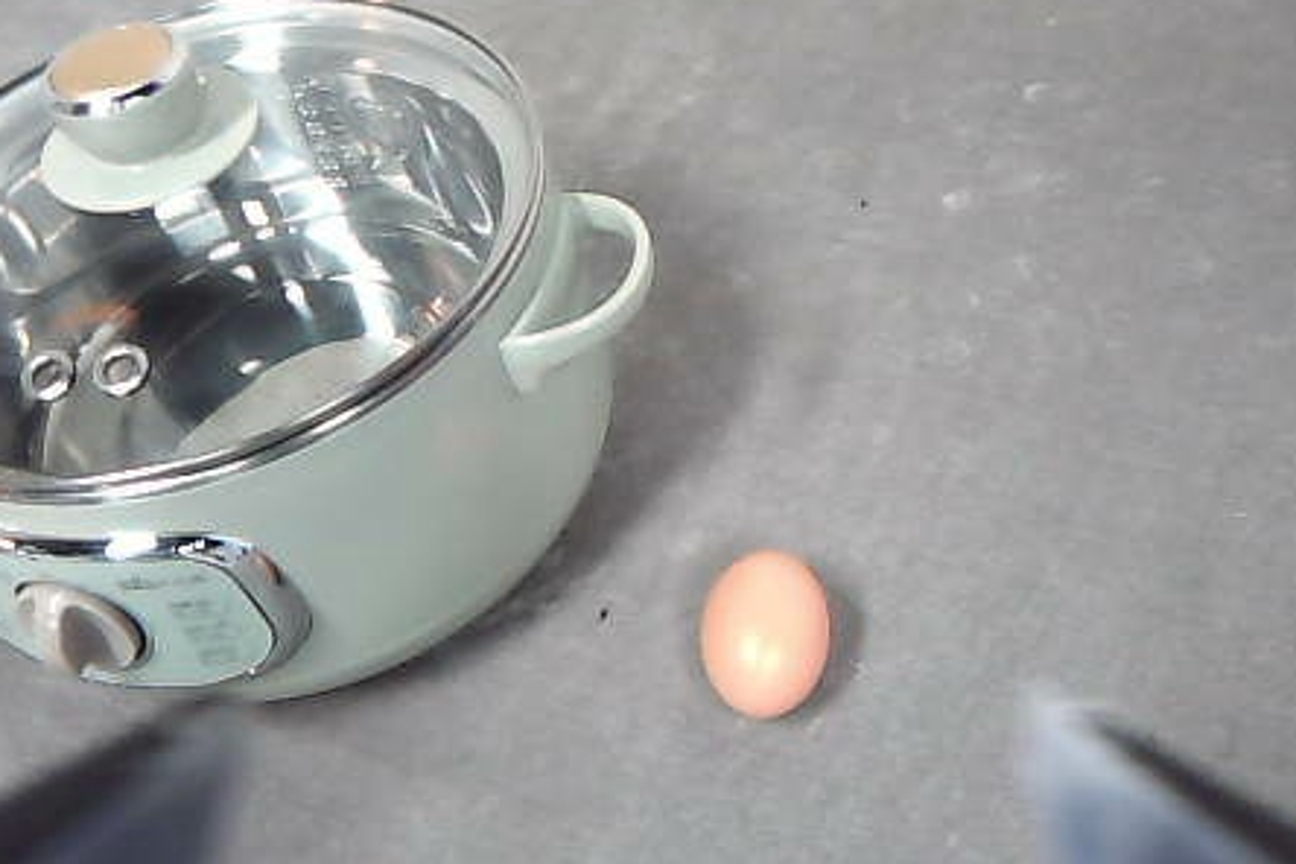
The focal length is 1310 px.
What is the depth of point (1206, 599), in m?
0.444
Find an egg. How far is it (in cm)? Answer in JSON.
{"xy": [769, 634], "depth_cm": 42.0}
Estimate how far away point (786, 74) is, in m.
0.654
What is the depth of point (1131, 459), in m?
0.483
